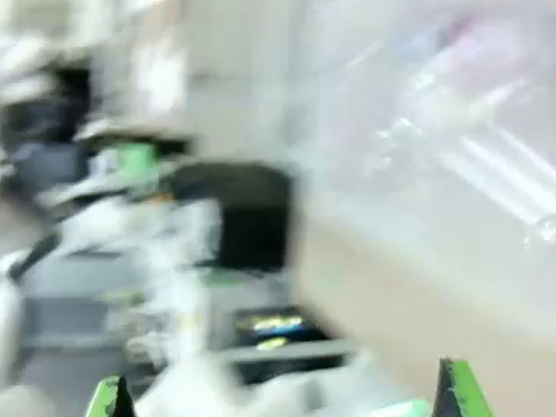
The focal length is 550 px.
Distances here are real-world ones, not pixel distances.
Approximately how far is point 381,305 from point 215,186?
1.539m

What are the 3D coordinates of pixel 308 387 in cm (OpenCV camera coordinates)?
(5.2, 29.4, 86.8)

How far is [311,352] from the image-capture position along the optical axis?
7.469 ft

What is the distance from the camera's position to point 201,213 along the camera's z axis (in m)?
2.083

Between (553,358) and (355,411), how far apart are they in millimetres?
462

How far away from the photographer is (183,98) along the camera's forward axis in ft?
6.792

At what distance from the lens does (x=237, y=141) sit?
9.406 ft

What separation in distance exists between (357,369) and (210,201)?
48.08 inches

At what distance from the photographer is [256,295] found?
276.6cm

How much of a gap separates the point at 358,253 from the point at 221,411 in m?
0.329

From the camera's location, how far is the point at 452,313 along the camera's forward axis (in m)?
0.626

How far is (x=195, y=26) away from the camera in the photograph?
214.3 cm

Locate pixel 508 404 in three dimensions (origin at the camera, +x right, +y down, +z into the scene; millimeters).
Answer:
(251, 207, 530)

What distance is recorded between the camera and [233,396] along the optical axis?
2.788 ft

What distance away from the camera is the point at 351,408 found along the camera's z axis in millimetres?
871

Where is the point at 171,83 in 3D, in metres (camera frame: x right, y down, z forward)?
(-0.443, -0.526, 2.234)
